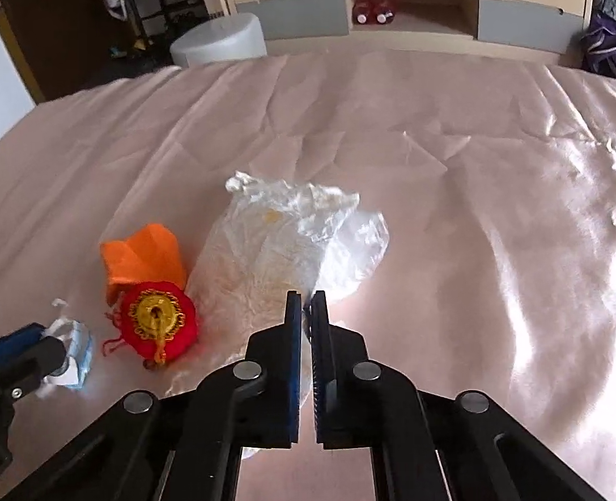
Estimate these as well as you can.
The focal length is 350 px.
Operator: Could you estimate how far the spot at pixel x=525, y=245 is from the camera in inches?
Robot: around 6.3 in
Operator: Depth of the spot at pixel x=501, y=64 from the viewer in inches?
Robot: around 11.0 in
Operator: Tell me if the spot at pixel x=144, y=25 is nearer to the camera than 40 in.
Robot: no
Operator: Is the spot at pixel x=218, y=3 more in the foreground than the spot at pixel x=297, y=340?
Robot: no
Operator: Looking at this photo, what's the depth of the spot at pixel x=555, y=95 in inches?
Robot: around 9.4 in
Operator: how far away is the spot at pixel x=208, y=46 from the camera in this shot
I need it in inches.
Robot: around 35.5 in
